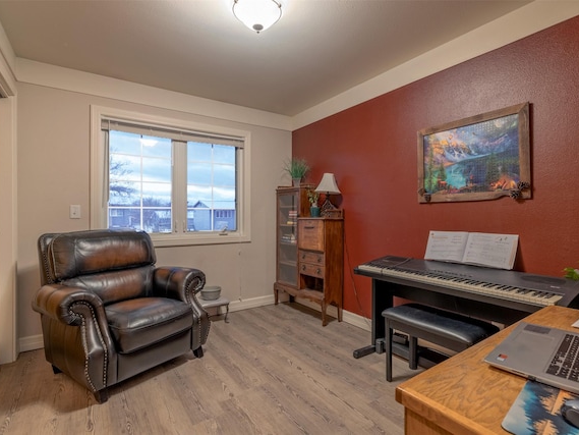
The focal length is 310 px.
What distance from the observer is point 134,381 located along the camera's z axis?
218cm

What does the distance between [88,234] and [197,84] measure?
174 centimetres

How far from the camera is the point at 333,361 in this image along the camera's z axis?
2422mm

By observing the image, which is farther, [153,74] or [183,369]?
[153,74]

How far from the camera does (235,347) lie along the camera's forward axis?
270 centimetres

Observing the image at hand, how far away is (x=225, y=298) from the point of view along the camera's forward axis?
11.4 feet

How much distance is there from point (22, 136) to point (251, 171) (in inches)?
84.1

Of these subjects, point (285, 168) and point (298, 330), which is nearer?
point (298, 330)

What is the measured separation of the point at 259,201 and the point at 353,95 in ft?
5.40

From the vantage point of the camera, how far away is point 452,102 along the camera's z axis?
238 centimetres

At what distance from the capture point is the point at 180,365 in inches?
94.7

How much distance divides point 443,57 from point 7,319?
3.98 meters

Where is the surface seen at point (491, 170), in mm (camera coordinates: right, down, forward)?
(1414, -327, 2154)

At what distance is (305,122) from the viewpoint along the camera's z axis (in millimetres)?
3941

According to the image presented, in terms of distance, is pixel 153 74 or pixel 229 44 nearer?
pixel 229 44

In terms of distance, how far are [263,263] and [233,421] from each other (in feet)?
7.53

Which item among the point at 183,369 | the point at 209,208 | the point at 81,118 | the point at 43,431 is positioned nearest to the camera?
the point at 43,431

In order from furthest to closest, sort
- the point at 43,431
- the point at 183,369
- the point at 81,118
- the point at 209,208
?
the point at 209,208 > the point at 81,118 > the point at 183,369 > the point at 43,431

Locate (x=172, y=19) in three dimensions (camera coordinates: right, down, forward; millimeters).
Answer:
(-780, -1320, 2118)

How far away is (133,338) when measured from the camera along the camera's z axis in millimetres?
2025

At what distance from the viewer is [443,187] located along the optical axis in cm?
245

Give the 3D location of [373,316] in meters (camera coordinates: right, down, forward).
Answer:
(0.69, 0.81, 2.56)

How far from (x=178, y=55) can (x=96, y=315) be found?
2.05 m
